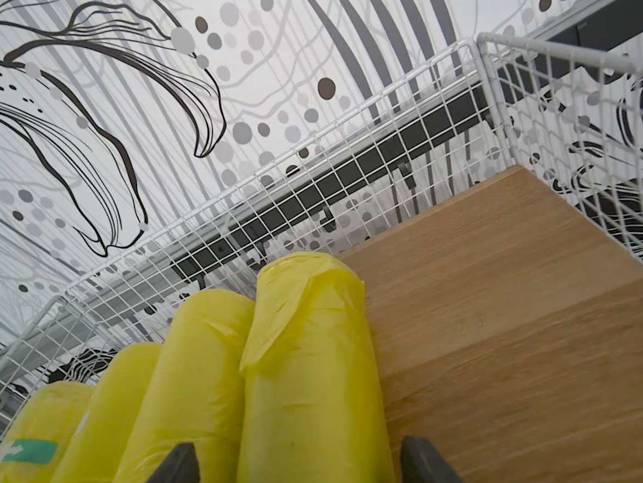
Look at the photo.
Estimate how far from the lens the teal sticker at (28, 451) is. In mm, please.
160 millimeters
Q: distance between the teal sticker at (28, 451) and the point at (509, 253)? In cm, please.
23 centimeters
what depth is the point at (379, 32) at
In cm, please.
29 centimeters
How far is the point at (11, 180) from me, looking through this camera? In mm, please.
324 millimeters
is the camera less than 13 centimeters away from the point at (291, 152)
No
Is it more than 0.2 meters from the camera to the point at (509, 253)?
No
